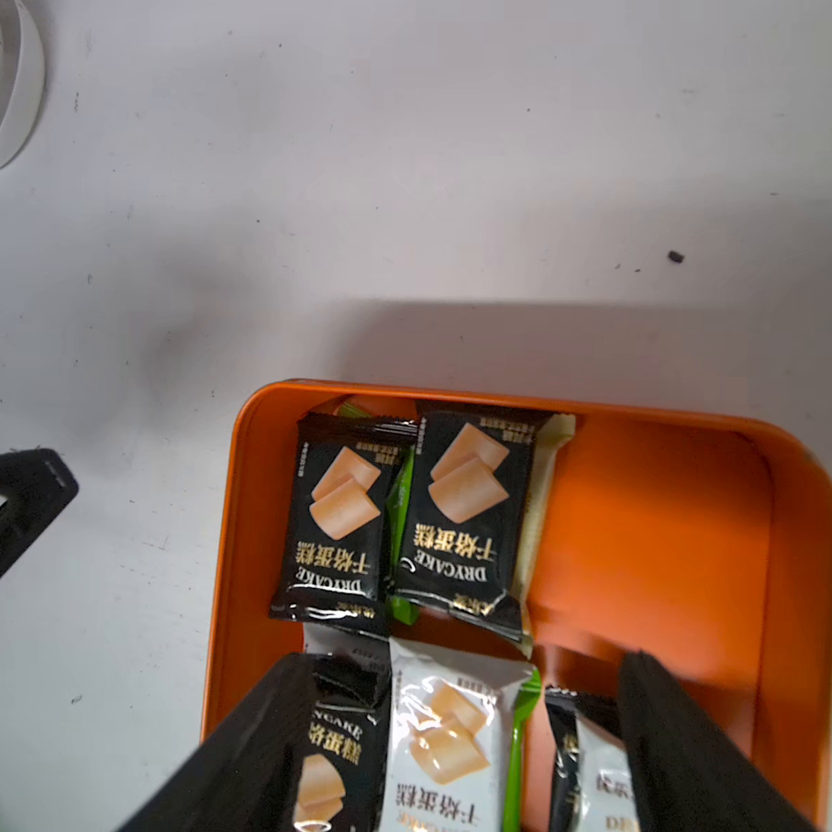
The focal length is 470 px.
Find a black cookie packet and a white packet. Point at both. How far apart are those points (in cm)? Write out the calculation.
Black cookie packet: at (564, 700), depth ≈ 16.1 cm
White packet: at (453, 691), depth ≈ 15.9 cm
Offset in the image plane ≈ 3.8 cm
Depth offset = 16.1 - 15.9 = 0.2 cm
Straight-line distance = √(offset in the image plane² + depth offset²) = √(3.8² + 0.2²) = 3.8 cm
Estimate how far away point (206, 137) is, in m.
0.249
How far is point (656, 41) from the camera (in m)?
0.183
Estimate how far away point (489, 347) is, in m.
0.196
